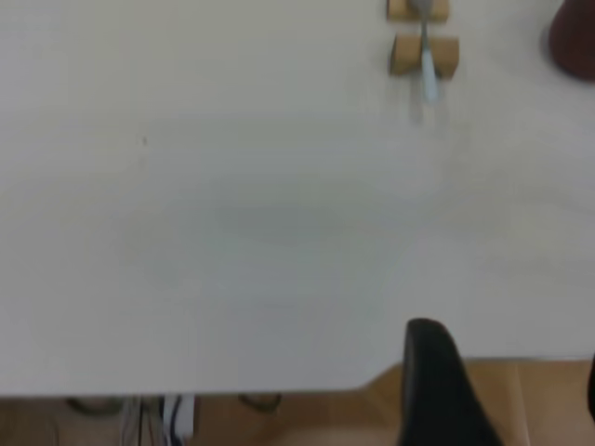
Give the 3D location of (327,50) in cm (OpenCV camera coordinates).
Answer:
(2.5, -18.7, 59.6)

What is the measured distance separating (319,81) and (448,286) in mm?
245

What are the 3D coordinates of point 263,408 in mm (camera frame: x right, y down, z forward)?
(-95, 424, 1354)

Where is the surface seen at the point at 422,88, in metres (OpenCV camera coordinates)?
(0.120, -0.143, 0.576)

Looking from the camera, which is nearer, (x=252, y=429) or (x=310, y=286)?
(x=310, y=286)

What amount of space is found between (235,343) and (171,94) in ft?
0.863

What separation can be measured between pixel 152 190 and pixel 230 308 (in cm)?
13.7

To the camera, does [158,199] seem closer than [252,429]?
Yes

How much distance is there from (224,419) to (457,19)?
1051 millimetres

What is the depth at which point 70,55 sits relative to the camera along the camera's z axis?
1.936 ft

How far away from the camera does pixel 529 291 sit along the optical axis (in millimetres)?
484

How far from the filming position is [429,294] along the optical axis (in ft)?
1.581

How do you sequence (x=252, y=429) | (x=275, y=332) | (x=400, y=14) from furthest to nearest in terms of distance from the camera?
(x=252, y=429) → (x=400, y=14) → (x=275, y=332)

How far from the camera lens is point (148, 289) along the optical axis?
48.1 centimetres

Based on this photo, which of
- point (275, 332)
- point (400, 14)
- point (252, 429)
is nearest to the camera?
point (275, 332)

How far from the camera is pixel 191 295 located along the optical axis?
480 millimetres

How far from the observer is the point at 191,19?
24.13 inches

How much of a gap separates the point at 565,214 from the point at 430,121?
15.1 centimetres

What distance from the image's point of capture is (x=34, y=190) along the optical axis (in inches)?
20.51

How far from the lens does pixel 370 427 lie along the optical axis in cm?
133.2

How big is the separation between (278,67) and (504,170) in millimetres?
246

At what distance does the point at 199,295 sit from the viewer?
0.480 meters

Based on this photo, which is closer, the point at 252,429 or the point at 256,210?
the point at 256,210
